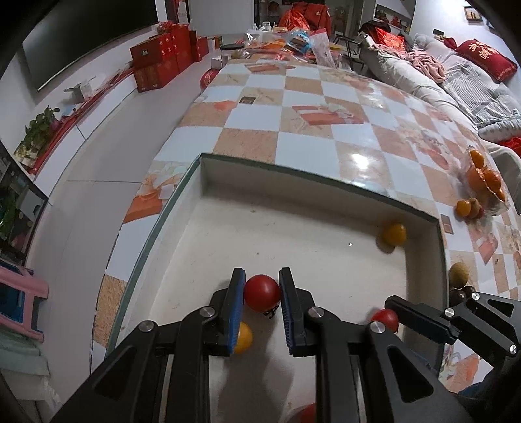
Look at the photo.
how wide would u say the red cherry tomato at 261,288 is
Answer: Approx. 2.1 cm
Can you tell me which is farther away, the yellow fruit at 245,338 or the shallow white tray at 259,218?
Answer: The shallow white tray
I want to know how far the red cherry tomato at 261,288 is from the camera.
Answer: Approx. 10.6 cm
